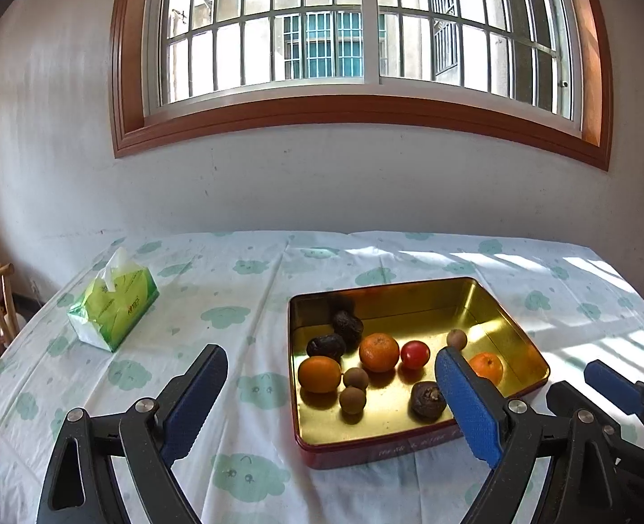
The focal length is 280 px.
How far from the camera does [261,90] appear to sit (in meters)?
0.622

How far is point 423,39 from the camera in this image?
0.595 m

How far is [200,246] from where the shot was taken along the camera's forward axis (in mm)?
530

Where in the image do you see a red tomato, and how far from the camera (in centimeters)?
[415,354], 25.0 centimeters

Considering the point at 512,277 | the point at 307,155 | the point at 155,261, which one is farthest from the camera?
the point at 307,155

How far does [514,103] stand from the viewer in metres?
0.546

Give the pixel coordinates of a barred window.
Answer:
[356,42]

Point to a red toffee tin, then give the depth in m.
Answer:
(374, 453), 0.167 m

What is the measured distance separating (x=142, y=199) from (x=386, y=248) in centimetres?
72.8

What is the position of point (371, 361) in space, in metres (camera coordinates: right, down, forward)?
(0.047, 0.095, 0.250)

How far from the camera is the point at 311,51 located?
0.661 metres

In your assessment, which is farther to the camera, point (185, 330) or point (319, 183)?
point (319, 183)

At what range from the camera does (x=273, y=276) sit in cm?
42.8

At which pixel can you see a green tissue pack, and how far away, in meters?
(113, 309), 0.286 meters

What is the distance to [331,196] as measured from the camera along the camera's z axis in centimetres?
65.6

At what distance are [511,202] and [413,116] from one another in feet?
1.135

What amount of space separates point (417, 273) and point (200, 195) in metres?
0.589

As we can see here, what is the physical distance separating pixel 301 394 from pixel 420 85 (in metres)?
0.726

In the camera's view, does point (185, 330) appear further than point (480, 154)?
No

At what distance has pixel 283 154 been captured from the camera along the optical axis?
2.037ft

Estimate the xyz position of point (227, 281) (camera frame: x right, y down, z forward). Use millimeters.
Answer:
(-149, 30, 418)
